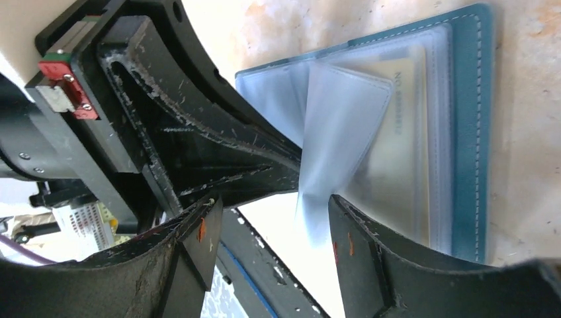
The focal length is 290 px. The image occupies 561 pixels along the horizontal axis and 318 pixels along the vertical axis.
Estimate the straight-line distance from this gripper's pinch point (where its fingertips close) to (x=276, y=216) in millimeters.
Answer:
89

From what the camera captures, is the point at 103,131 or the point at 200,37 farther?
the point at 200,37

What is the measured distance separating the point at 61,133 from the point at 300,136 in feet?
0.401

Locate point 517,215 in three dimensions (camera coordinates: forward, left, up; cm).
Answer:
(10.3, -8.6, -2.0)

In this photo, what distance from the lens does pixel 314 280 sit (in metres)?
0.214

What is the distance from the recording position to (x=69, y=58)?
76mm

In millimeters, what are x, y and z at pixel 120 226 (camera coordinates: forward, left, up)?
(134, 76, -31)

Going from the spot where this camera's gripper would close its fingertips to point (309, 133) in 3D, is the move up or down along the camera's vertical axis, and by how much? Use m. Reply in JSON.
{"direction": "up", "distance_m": 0.035}

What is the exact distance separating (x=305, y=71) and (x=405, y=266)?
127mm

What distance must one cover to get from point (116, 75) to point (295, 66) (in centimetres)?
10.6

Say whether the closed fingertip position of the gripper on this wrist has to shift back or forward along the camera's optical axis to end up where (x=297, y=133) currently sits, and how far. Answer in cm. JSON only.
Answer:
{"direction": "forward", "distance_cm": 3.3}

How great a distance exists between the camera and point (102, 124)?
0.092 meters

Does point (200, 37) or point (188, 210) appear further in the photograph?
point (200, 37)

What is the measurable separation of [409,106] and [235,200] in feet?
0.330

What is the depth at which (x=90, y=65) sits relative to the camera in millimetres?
80

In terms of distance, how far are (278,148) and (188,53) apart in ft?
0.195

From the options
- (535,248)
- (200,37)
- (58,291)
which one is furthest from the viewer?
(200,37)

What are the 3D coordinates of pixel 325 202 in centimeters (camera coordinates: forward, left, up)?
(16.0, -2.5, -2.3)

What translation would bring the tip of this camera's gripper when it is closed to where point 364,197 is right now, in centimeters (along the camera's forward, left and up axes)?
(0.0, -4.7, 0.1)

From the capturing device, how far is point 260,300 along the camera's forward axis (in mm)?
287

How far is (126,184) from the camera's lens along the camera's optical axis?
12.3cm

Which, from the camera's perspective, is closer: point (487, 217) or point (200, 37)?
point (487, 217)

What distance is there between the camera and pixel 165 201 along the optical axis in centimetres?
13.9

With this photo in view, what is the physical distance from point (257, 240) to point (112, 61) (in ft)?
0.697

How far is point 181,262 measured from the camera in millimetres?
88

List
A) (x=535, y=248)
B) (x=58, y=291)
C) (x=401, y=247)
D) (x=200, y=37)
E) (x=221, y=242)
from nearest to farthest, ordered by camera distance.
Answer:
1. (x=58, y=291)
2. (x=401, y=247)
3. (x=535, y=248)
4. (x=200, y=37)
5. (x=221, y=242)

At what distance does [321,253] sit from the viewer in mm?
200
